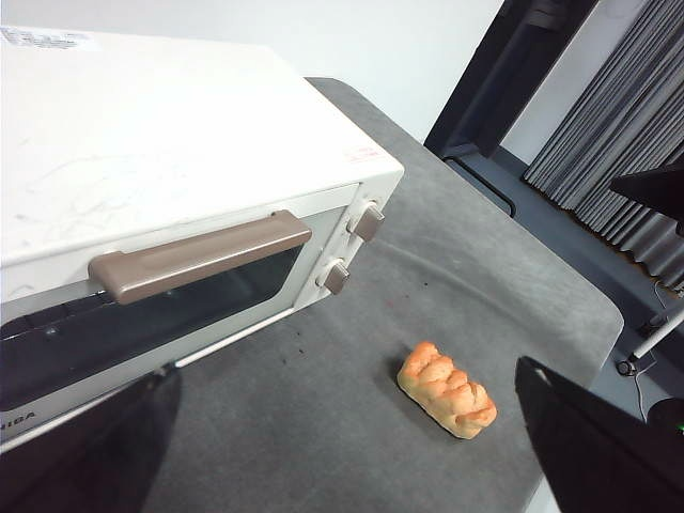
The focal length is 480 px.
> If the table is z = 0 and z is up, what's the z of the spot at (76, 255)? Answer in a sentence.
It's 19.3 cm up.
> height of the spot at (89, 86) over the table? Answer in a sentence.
It's 20.2 cm up.
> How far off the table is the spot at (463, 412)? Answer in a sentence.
Its height is 3.9 cm.
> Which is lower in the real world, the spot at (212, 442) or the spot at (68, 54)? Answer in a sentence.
The spot at (212, 442) is lower.
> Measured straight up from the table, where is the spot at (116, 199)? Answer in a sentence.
It's 20.3 cm up.
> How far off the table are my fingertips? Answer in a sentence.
The tips are 28.8 cm up.
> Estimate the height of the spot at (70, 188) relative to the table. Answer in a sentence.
It's 20.2 cm up.
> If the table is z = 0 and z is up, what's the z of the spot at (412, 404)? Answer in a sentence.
It's 0.0 cm up.
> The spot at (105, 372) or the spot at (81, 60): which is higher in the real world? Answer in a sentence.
The spot at (81, 60) is higher.
